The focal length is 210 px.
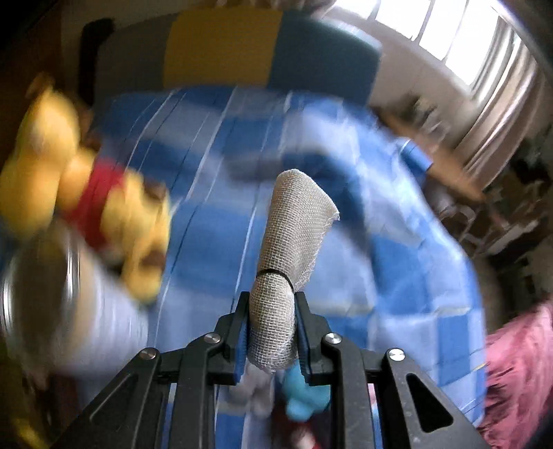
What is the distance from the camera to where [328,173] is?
38.8cm

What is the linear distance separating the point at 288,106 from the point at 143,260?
1.730 ft

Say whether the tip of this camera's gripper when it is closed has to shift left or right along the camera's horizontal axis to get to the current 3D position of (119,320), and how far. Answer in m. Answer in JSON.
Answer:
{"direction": "left", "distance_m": 0.143}

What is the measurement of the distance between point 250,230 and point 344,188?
0.19 metres

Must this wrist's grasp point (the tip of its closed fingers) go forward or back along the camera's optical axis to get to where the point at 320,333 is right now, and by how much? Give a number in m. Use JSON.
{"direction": "back", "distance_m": 0.049}

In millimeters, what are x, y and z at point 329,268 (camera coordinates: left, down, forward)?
(-90, 43, 324)

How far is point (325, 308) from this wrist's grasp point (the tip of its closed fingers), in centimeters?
18.8

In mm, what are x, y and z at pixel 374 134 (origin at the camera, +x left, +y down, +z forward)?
(-321, -337, 550)

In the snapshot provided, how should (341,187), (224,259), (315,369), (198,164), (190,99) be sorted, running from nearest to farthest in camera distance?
1. (315,369)
2. (224,259)
3. (341,187)
4. (198,164)
5. (190,99)

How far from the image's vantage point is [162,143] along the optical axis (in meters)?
0.40

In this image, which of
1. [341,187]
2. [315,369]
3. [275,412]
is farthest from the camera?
[341,187]

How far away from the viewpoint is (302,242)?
0.11 m

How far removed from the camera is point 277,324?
0.09m

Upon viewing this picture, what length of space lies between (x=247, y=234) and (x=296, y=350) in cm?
25.2

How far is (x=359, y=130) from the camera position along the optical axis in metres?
0.50

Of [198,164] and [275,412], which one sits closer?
[275,412]

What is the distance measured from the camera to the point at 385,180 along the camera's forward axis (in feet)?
1.38

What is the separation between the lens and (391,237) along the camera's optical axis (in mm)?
361

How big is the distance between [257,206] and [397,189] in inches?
13.61

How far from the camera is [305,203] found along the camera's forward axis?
11.0 centimetres

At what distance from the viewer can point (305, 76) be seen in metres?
0.54

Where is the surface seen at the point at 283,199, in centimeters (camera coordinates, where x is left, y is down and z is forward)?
(-0.6, -2.2, 11.0)

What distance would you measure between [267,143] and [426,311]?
0.48m

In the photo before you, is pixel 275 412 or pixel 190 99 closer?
pixel 275 412

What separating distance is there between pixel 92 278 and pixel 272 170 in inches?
14.37

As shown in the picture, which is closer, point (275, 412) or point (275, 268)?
point (275, 268)

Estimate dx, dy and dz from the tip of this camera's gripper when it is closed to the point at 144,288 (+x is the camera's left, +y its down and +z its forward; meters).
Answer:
(0.150, 0.019, 0.082)
